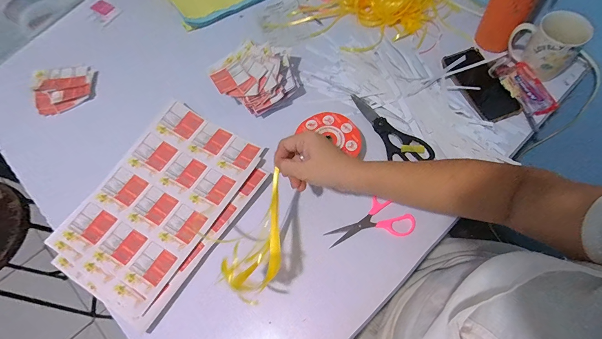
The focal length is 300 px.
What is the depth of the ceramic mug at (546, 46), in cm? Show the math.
Opposite edges: (583, 15), (535, 75)
Actual size across the view ≈ 13.8 cm
Size in the image = √((583 - 535)² + (75 - 15)²) = 77 px
Depth = focal length × actual size / size in the image = 300 × 13.8 / 77 = 53.8 cm
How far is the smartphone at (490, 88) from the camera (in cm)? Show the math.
Opposite edges: (455, 53), (505, 118)
Actual size across the view ≈ 15.5 cm
Size in the image = √((505 - 455)² + (118 - 53)²) = 82 px
Depth = focal length × actual size / size in the image = 300 × 15.5 / 82 = 56.7 cm
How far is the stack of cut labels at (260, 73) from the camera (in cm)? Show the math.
Opposite edges: (222, 94), (285, 49)
Actual size across the view ≈ 14.2 cm
Size in the image = √((285 - 222)² + (94 - 49)²) = 77 px
Depth = focal length × actual size / size in the image = 300 × 14.2 / 77 = 55.3 cm
